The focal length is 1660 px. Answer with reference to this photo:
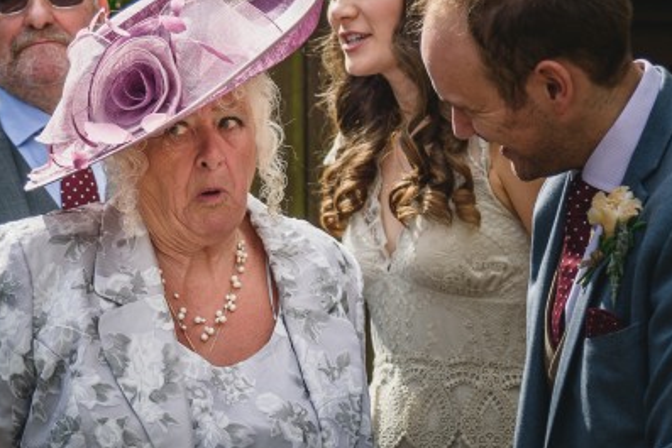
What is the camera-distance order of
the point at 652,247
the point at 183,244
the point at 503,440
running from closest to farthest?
the point at 652,247, the point at 183,244, the point at 503,440

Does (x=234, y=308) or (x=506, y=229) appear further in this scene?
(x=506, y=229)

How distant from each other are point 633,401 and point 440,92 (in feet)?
2.20

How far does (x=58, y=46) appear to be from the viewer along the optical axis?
174 inches

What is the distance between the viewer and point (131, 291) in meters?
3.31

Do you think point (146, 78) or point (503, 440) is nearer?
point (146, 78)

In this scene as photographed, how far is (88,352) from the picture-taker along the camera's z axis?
3230 millimetres

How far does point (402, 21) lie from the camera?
4509 mm

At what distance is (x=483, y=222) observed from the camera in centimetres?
431

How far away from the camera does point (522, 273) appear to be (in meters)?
4.28

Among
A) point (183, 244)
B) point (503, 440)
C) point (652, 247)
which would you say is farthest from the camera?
point (503, 440)

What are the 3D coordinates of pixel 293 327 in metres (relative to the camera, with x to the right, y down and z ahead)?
(-0.09, 0.21, 3.43)

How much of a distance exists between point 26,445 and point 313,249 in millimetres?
768

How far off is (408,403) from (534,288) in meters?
1.13

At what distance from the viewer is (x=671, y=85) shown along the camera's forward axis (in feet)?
9.99

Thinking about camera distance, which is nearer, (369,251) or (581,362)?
(581,362)

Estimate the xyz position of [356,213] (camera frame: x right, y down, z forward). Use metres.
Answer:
(0.06, -0.03, 4.62)

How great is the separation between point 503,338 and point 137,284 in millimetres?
1310

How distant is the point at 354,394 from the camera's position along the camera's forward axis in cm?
341

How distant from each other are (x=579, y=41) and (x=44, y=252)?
1144mm

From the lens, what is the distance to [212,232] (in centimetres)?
338

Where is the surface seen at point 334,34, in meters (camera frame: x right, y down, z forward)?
(0.00, -0.54, 4.77)

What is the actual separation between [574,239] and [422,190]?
47.7 inches
